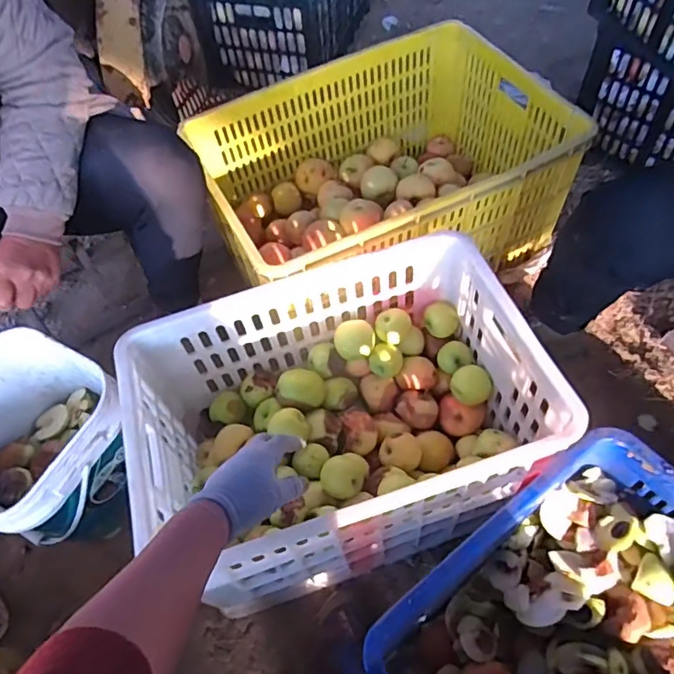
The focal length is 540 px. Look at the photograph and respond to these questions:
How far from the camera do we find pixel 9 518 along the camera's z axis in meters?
0.67

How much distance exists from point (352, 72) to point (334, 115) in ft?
0.29

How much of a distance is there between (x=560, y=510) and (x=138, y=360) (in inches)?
23.89

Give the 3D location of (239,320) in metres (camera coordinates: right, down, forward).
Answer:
(-0.145, -0.025, 0.807)

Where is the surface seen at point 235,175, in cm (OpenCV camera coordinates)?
(-20.9, -33.1, 111.2)

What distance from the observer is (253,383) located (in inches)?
35.24

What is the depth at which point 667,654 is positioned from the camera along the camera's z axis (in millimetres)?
613

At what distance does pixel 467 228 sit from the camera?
921 millimetres

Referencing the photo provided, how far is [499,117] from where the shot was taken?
1.09 m

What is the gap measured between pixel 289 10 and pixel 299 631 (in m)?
1.28

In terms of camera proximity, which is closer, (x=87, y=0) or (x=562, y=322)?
(x=562, y=322)

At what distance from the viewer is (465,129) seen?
1.22 m

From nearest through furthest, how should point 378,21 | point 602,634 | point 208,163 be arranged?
point 602,634 → point 208,163 → point 378,21

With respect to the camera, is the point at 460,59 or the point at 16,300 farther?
the point at 460,59

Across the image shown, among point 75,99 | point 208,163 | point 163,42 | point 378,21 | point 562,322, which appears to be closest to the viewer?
point 75,99

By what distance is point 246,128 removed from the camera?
3.409ft

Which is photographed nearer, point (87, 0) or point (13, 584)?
point (13, 584)

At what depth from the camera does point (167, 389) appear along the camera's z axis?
87.2 cm

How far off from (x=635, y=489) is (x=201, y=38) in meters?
1.43

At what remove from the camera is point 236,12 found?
1.30 m

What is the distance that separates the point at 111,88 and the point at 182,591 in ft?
3.70

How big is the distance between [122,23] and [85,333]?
0.65 metres

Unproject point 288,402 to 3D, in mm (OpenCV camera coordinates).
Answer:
(-75, 103, 846)
